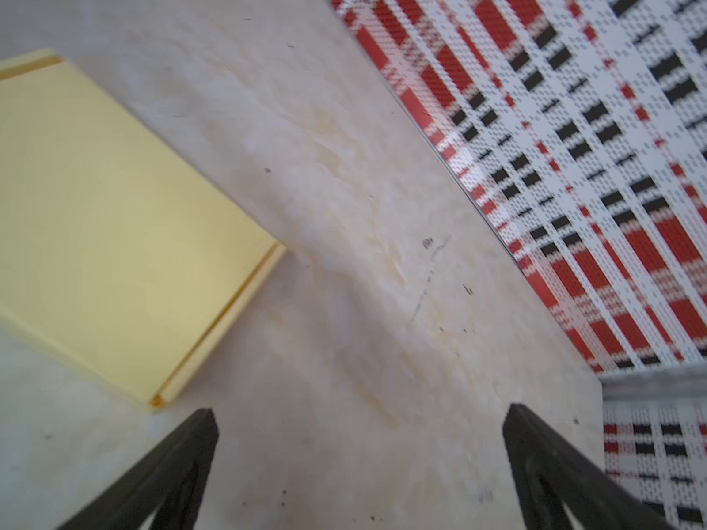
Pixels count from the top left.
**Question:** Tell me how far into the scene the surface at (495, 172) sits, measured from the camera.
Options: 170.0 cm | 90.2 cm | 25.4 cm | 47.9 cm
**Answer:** 47.9 cm

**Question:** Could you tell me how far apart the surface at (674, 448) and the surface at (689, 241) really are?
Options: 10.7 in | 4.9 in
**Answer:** 10.7 in

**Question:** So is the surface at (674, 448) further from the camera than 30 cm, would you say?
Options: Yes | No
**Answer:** Yes

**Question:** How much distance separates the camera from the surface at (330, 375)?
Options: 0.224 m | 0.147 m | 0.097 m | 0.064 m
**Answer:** 0.224 m

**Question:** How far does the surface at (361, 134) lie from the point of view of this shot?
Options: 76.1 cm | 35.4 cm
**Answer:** 35.4 cm

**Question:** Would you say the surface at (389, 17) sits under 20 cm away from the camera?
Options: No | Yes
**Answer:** No

